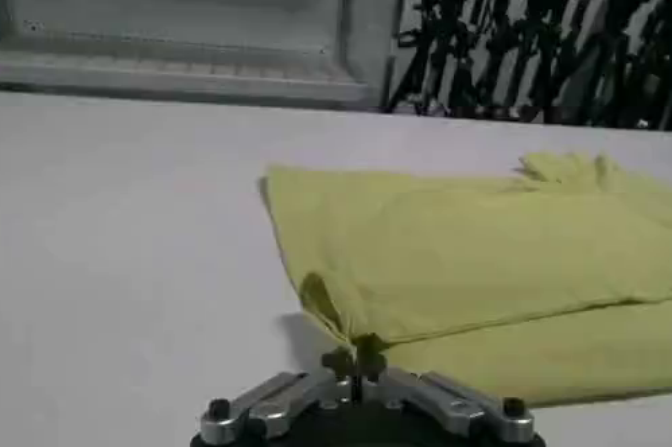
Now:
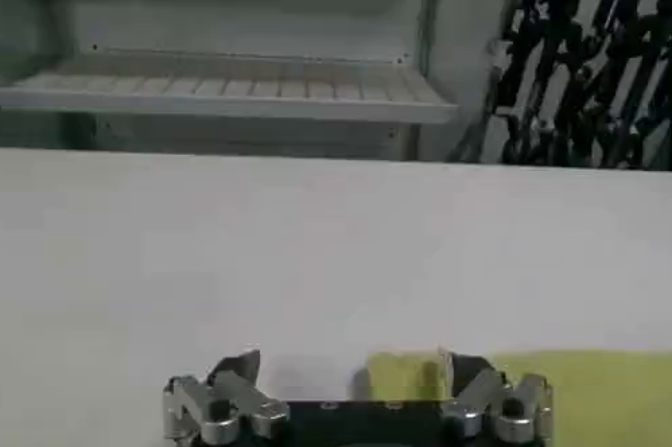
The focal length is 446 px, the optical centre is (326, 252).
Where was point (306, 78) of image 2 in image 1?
[236, 62]
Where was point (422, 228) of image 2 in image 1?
[313, 144]
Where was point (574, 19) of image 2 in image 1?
[459, 19]
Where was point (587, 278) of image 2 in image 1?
[420, 169]
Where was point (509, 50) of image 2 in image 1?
[413, 44]
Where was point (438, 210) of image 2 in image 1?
[327, 136]
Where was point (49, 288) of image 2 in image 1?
[41, 166]
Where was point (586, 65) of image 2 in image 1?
[469, 55]
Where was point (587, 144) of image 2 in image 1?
hidden
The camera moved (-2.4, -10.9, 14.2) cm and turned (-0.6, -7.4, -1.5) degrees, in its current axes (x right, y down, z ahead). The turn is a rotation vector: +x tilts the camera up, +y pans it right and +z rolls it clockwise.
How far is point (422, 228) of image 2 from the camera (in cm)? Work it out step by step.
Same point in image 1: (313, 144)
Lens distortion: small
With the camera's turn undone = (313, 144) rotated by (0.6, 7.4, 1.5) degrees = (374, 139)
Disparity in y = 139 - 228 = -89 px
Pixels from centre = 139 - 252 = -113 px
Depth = (focal length * move down - pixels from centre * move ahead) / disparity = (446 * (-10.9) - (-113) * 14.2) / (-89) = (-4861.4 - (-1604.6)) / (-89) = -3256.8 / (-89) = 36.6 cm
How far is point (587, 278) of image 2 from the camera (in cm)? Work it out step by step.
Same point in image 1: (420, 169)
Lens distortion: small
With the camera's turn undone = (420, 169) rotated by (0.6, 7.4, 1.5) degrees = (485, 164)
Disparity in y = 164 - 278 = -114 px
Pixels from centre = 164 - 252 = -88 px
Depth = (focal length * move down - pixels from centre * move ahead) / disparity = (446 * (-10.9) - (-88) * 14.2) / (-114) = (-4861.4 - (-1249.6)) / (-114) = -3611.8 / (-114) = 31.7 cm
